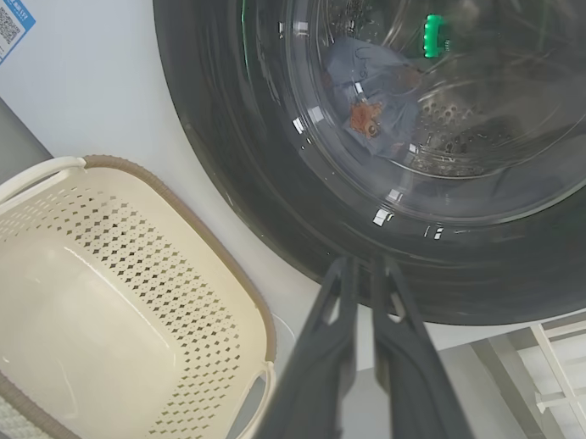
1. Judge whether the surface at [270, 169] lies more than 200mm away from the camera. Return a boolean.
true
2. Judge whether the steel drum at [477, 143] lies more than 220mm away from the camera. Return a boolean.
true
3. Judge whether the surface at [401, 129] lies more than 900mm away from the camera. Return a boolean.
false
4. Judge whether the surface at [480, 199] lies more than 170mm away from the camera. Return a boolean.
true
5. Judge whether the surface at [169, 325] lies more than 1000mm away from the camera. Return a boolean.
false
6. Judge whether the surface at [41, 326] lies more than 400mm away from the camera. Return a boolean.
true
